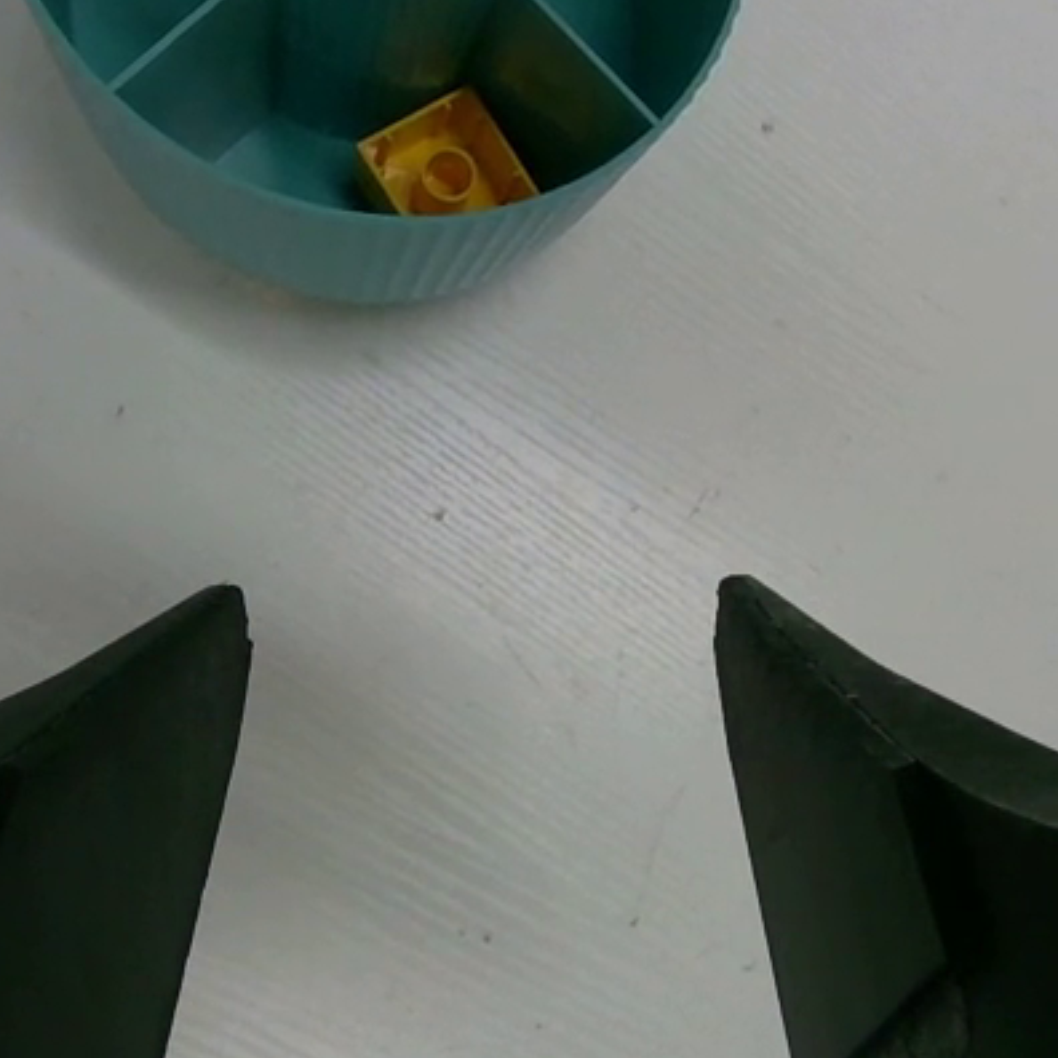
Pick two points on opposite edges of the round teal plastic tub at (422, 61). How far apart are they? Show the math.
True span ≈ 12.3 cm
Edges: (60, 61), (712, 61)
Span in pixels = 712 - 60 = 652 px
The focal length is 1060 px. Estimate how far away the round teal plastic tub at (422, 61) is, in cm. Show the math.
Distance from the camera = focal length · true span / span in pixels = 1060 · 12.3 / 652 = 20.0 cm
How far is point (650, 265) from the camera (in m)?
0.307
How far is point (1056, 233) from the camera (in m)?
0.338
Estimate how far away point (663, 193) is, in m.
0.310
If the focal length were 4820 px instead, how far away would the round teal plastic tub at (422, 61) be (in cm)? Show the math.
Distance from the camera = focal length · true span / span in pixels = 4820 · 12.3 / 652 = 90.9 cm
